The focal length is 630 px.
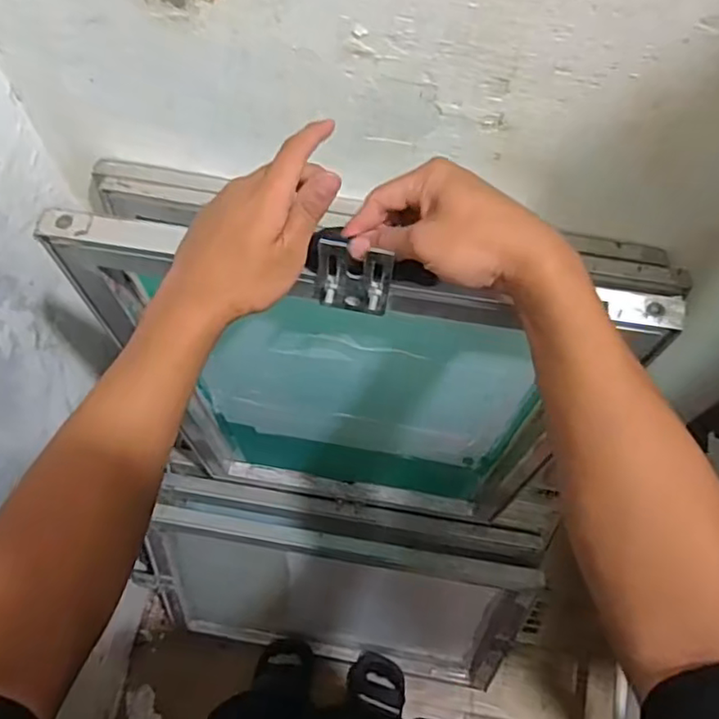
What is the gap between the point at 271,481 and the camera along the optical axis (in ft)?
3.41

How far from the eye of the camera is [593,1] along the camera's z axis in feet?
1.58

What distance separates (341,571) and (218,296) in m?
1.03

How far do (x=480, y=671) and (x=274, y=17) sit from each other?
4.032ft

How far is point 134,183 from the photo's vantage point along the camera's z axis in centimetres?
73.8

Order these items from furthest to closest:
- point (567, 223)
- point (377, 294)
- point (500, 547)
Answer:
point (500, 547)
point (567, 223)
point (377, 294)

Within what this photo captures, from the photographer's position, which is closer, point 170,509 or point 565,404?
point 565,404

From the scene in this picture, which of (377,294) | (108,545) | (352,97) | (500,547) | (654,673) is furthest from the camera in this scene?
(500,547)

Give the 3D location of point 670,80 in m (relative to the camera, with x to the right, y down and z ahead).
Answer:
(0.263, -0.236, 0.531)

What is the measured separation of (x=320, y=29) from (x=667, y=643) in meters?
0.52

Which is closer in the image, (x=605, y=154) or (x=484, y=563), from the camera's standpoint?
(x=605, y=154)

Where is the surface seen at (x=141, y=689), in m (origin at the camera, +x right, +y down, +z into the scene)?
(-0.452, 0.685, 1.298)

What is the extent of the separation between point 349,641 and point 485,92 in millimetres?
1136

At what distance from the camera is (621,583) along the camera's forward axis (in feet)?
1.05

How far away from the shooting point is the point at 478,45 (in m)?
0.53

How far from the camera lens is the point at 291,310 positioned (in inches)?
22.31

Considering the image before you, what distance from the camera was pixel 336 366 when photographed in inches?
25.77

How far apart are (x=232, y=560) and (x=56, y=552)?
3.660ft

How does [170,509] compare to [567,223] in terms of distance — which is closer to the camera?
[567,223]

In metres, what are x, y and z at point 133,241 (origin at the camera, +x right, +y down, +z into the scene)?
(-0.176, -0.092, 0.489)

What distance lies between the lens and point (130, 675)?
1300 millimetres

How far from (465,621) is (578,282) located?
111.3cm

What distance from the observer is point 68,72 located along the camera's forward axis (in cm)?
65.0
